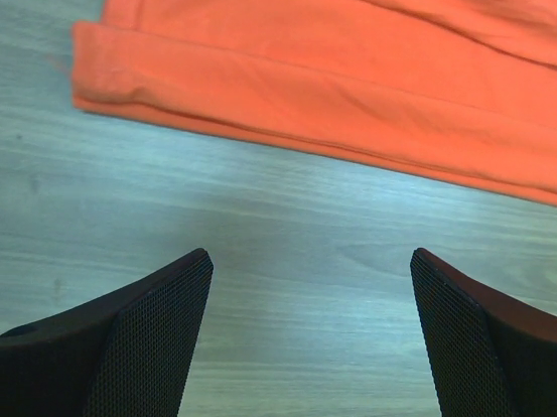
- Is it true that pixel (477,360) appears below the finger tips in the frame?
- yes
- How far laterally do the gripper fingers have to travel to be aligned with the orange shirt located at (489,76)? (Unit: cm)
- 12.8 centimetres to the right
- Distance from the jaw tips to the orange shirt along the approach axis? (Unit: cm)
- 17.8 centimetres
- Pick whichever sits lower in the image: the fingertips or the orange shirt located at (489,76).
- the fingertips
